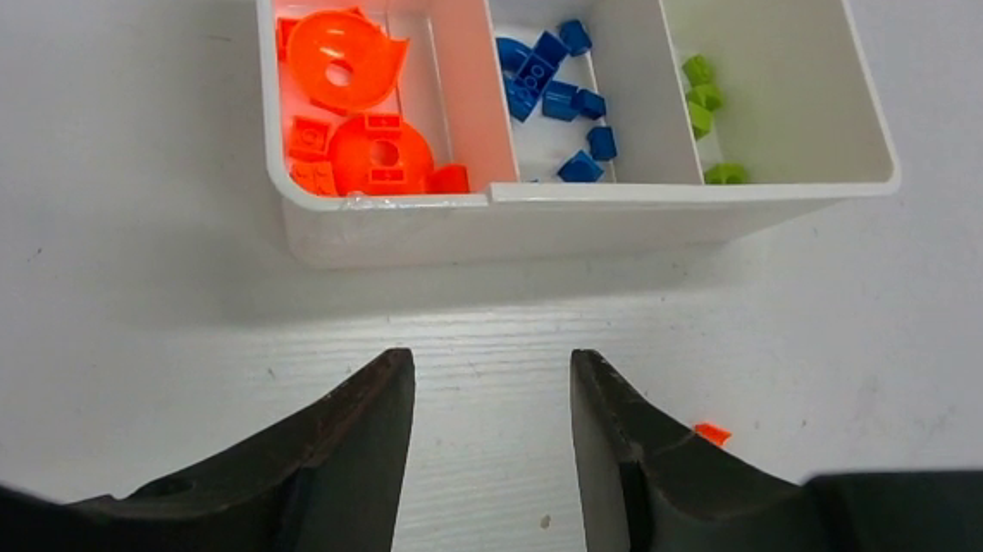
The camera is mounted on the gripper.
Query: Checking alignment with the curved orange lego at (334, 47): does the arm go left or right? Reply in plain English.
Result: Confirmed: left.
